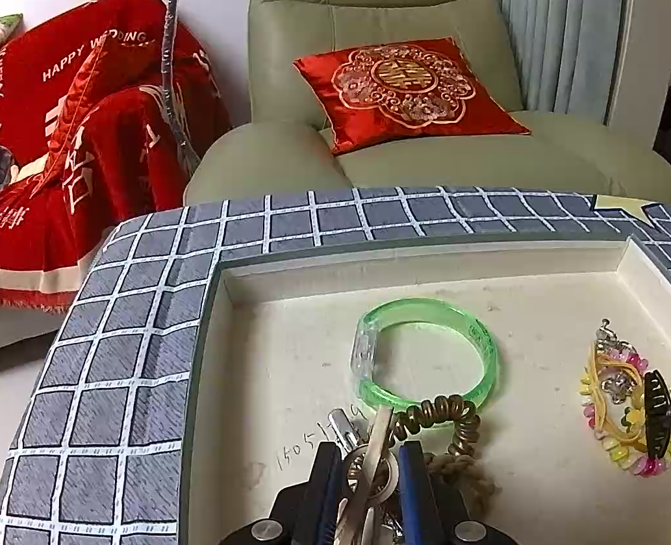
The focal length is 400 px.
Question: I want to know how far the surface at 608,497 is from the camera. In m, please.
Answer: That's 0.127 m.

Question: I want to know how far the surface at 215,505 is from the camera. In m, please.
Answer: That's 0.141 m.

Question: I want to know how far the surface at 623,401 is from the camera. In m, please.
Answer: That's 0.165 m.

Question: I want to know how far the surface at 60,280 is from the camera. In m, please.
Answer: That's 0.732 m.

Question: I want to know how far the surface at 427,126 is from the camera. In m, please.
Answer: That's 0.744 m.

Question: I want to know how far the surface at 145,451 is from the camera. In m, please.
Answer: That's 0.172 m.

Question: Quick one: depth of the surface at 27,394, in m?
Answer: The camera is 0.868 m from the surface at 27,394.

